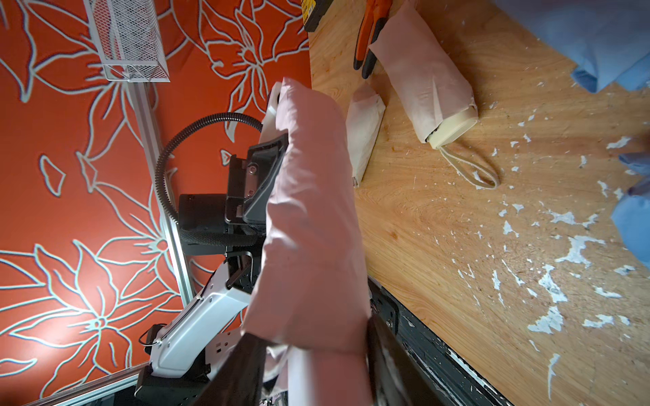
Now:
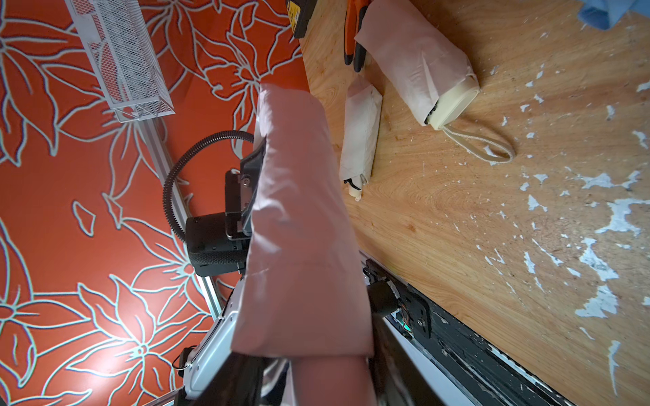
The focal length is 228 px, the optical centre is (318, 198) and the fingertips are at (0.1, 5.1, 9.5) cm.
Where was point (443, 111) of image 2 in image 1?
[443, 133]
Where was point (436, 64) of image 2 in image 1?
[444, 89]
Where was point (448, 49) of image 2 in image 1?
[457, 78]
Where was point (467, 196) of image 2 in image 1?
[451, 213]
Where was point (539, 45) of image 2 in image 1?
[535, 92]
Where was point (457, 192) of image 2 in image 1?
[442, 208]
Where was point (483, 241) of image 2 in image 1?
[459, 256]
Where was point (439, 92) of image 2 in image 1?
[443, 116]
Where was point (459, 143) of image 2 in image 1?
[452, 165]
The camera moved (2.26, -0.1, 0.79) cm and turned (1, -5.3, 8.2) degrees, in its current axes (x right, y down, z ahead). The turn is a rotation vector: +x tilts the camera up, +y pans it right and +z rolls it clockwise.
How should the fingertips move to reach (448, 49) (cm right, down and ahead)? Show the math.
Match in image 1: (457, 78)
Lens distortion: small
Without the rotation = (457, 78) rotated by (-1, 5.3, -8.2) degrees = (466, 55)
Disparity in x = 466 - 448 = 18 px
Pixels from centre = 466 - 318 = 148 px
Depth = (focal length · move right - pixels from centre · move ahead) / disparity = (228 · 2.26 - 148 · 0.79) / 18 = (515.28 - 116.92) / 18 = 398.36 / 18 = 22.1 cm
Right of the camera ≈ 12.7 cm
Down from the camera ≈ -13.4 cm
From the fingertips = (right, down, depth) - fingertips = (12.7, -13.4, 22.1) - (0.1, 5.1, 9.5) = (12.6, -18.5, 12.6) cm
Between the fingers? no
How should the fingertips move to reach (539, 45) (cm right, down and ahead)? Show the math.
Match in image 1: (535, 92)
Lens distortion: small
Without the rotation = (535, 92) rotated by (-1, 5.3, -8.2) degrees = (557, 53)
Disparity in x = 557 - 539 = 18 px
Pixels from centre = 557 - 318 = 239 px
Depth = (focal length · move right - pixels from centre · move ahead) / disparity = (228 · 2.26 - 239 · 0.79) / 18 = (515.28 - 188.81) / 18 = 326.47 / 18 = 18.1 cm
Right of the camera ≈ 17.7 cm
Down from the camera ≈ -11.3 cm
From the fingertips = (right, down, depth) - fingertips = (17.7, -11.3, 18.1) - (0.1, 5.1, 9.5) = (17.6, -16.4, 8.6) cm
Between the fingers? no
